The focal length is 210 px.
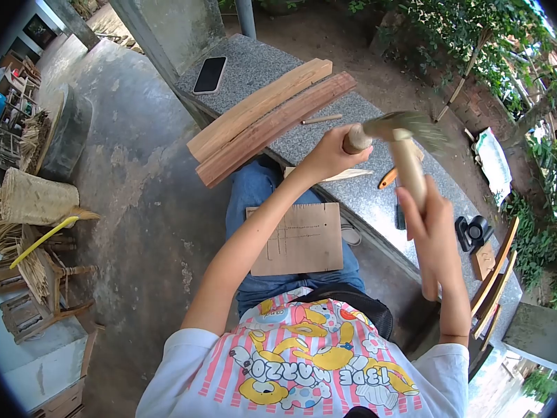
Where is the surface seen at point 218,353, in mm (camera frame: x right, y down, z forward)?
(-77, 180, 215)

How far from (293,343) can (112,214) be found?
1421 millimetres

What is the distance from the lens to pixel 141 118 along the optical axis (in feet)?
3.866

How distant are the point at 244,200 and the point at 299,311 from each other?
0.955 ft

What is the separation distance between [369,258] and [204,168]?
0.937 m

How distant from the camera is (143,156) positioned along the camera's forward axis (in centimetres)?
113.6

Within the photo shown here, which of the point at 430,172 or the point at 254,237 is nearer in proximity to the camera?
the point at 254,237

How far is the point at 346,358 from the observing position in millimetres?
212

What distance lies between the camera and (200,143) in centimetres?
45.9

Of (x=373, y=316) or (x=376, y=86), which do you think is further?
(x=376, y=86)

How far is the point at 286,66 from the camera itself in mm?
530

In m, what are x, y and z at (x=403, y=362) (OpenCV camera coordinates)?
(0.192, 0.239, 0.223)

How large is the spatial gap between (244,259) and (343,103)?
0.472m

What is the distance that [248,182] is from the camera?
512mm

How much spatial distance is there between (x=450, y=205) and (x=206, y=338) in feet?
1.166

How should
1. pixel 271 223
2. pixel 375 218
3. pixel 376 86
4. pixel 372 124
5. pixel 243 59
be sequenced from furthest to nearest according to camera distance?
pixel 376 86 > pixel 243 59 > pixel 375 218 > pixel 271 223 > pixel 372 124

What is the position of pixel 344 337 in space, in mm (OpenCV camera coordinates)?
(92, 182, 252)

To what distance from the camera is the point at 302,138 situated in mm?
502

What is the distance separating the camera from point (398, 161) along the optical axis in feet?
0.667

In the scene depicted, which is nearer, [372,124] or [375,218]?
[372,124]

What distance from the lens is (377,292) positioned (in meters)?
1.054

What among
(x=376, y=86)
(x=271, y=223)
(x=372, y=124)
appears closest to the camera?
(x=372, y=124)

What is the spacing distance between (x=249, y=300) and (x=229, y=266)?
0.233m
